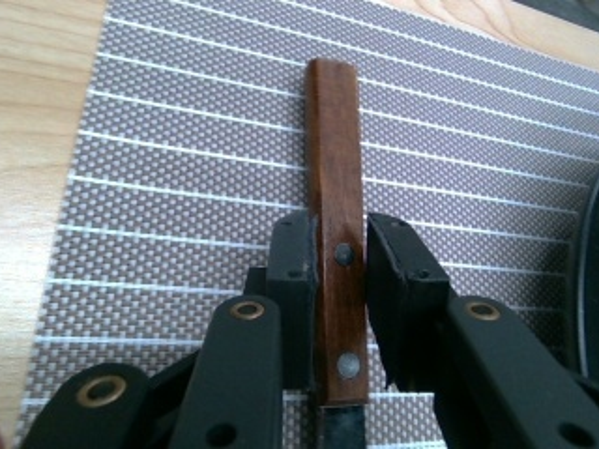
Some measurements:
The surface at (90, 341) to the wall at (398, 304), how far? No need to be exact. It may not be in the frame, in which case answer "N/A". N/A
Where in the image can you see the knife? It may not be in the frame, in which case answer "N/A". (337, 188)
How far is the striped placemat at (188, 188) from where the picture was taken? No need to be exact. It may not be in the frame, in which case answer "N/A". 11 centimeters
